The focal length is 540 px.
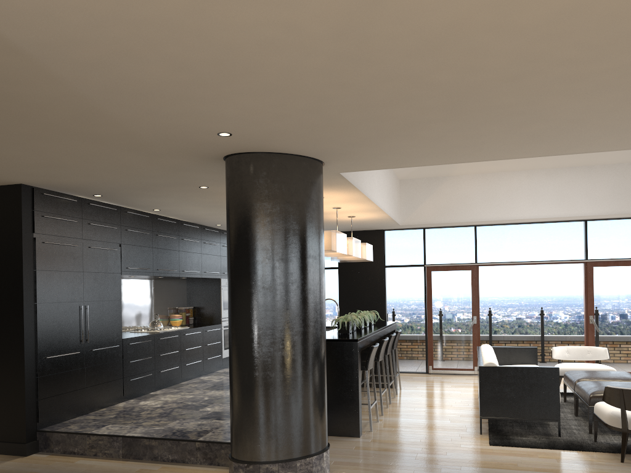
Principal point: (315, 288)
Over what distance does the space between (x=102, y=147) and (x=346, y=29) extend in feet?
8.33

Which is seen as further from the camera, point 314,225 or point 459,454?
point 459,454

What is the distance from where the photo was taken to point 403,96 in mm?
3191

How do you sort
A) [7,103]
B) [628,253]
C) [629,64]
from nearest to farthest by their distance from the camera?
[629,64] < [7,103] < [628,253]

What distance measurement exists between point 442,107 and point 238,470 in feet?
10.4

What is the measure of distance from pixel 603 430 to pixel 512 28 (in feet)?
16.4

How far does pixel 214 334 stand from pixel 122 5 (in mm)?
7618

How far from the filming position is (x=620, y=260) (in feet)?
30.2

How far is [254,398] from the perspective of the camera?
4.41 metres

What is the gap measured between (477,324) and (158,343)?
561 centimetres

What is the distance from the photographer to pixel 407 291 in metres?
10.3

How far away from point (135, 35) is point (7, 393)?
4.47 m

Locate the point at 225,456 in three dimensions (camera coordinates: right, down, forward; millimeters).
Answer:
(-823, 1544, 4995)

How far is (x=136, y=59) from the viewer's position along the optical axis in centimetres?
262

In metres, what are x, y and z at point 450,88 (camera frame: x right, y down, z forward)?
(0.76, -1.13, 3.09)

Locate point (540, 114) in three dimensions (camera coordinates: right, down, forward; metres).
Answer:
(1.48, -1.15, 3.59)

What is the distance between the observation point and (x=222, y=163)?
4.78 m

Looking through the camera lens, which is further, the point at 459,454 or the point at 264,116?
the point at 459,454

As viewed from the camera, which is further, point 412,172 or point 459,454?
point 412,172

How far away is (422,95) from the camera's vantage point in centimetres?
318

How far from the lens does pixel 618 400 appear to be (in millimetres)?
4952

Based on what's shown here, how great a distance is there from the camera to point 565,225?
955 cm

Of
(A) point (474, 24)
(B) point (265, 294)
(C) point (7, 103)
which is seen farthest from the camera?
(B) point (265, 294)
